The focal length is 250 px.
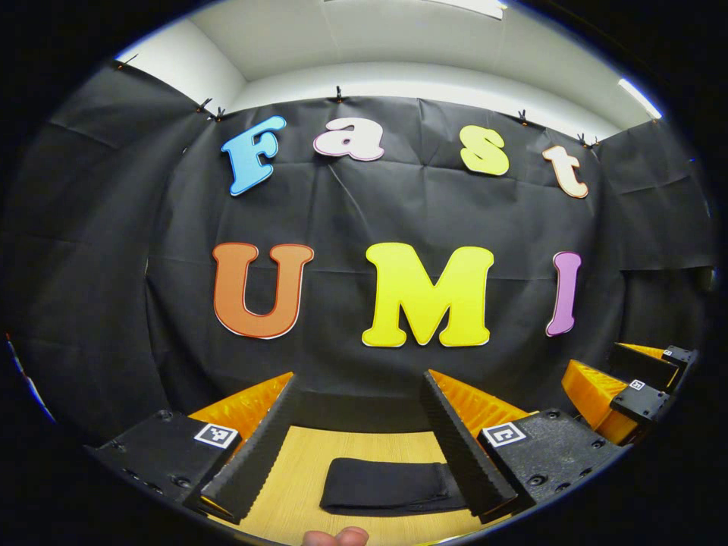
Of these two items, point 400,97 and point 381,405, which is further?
point 400,97

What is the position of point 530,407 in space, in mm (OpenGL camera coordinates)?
(538, -488, -525)

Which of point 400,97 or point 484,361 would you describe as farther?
point 400,97

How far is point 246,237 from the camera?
61.6 centimetres

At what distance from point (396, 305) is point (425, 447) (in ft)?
1.509

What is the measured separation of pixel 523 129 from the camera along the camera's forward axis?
2.039 ft

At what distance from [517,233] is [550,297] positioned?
23.2 centimetres

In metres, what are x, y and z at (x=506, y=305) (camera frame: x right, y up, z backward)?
(0.375, -0.096, -0.556)

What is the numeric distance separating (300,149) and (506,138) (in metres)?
0.716

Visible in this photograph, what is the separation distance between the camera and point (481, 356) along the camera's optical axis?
1.774 feet

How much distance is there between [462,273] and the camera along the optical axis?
1.863 ft

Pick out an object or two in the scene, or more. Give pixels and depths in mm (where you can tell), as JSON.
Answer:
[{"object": "pale wooden tabletop", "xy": [306, 455], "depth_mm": 423}, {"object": "dark folded denim jeans", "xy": [386, 485]}]

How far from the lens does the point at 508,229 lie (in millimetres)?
586

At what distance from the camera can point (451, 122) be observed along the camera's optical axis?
639 mm

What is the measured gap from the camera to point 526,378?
0.530m

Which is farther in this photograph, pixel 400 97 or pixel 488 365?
pixel 400 97

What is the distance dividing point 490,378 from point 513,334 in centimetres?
14.9

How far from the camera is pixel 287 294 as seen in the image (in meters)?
0.595
